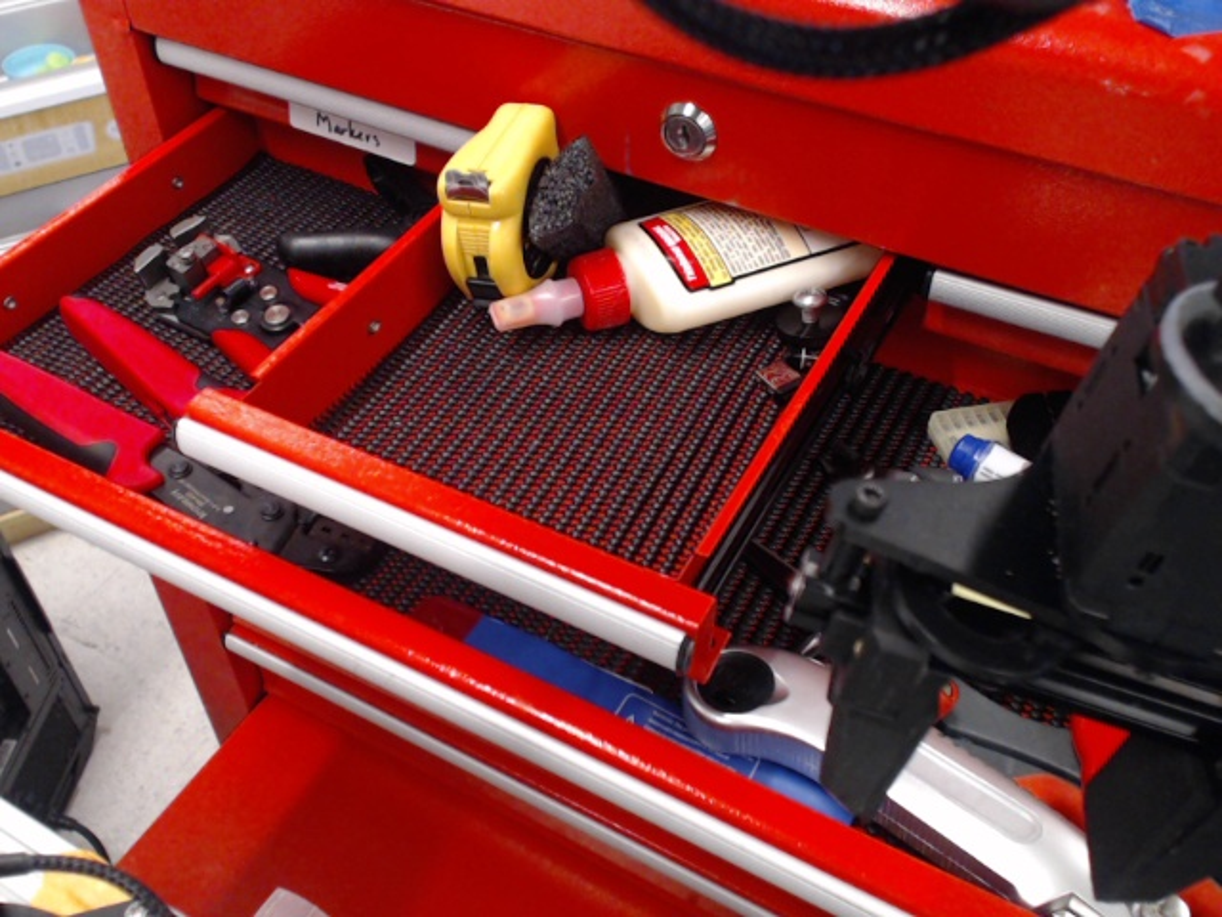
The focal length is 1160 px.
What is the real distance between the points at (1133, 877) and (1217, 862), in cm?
1.5
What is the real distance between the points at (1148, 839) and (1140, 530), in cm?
7.7
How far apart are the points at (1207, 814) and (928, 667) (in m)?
0.05
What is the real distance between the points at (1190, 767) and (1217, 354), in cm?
8.6
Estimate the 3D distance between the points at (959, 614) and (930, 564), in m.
0.02
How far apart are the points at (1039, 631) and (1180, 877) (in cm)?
5.3
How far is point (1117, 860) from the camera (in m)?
0.21
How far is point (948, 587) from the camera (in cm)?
19.9
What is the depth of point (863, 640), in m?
0.19
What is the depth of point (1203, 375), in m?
0.14
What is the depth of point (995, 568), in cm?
17.8
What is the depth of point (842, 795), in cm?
21.4
